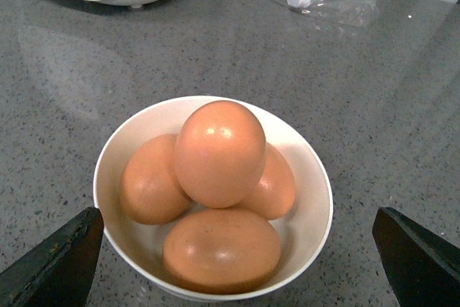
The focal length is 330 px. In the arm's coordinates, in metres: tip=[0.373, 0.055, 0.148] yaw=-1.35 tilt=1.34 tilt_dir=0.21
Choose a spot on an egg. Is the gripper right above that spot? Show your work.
Egg: pixel (219, 251)
Where the gripper would land: (213, 287)
Error right in the picture ~ 0.001 m
Error up in the picture ~ 0.013 m
Picture right, in the arm's axes = (cos(yaw), sin(yaw)) = (cos(-1.35), sin(-1.35)) = (0.219, -0.976)
Picture up, in the arm's axes = (-sin(yaw), cos(yaw)) = (0.976, 0.219)
Move = error right * picture right + error up * picture up = 0.001 * (0.219, -0.976) + 0.013 * (0.976, 0.219) = (0.013, 0.002) m
Goal = tip + move = (0.373, 0.055) + (0.013, 0.002) = (0.386, 0.057) m
Length of the move = sqrt(0.013**2 + 0.002**2) = 0.013 m
Lined up (within 0.02 m)? 0.013 < 0.02, so yes
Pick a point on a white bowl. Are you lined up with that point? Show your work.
White bowl: pixel (302, 229)
Where the gripper would land: (213, 287)
Error right in the picture ~ 0.046 m
Error up in the picture ~ 0.036 m
Picture right, in the arm's axes = (cos(yaw), sin(yaw)) = (cos(-1.35), sin(-1.35)) = (0.219, -0.976)
Picture up, in the arm's axes = (-sin(yaw), cos(yaw)) = (0.976, 0.219)
Move = error right * picture right + error up * picture up = 0.046 * (0.219, -0.976) + 0.036 * (0.976, 0.219) = (0.045, -0.037) m
Goal = tip + move = (0.373, 0.055) + (0.045, -0.037) = (0.418, 0.018) m
Length of the move = sqrt(0.045**2 + (-0.037)**2) = 0.058 m
Lined up (within 0.02 m)? 0.058 >= 0.02, so no
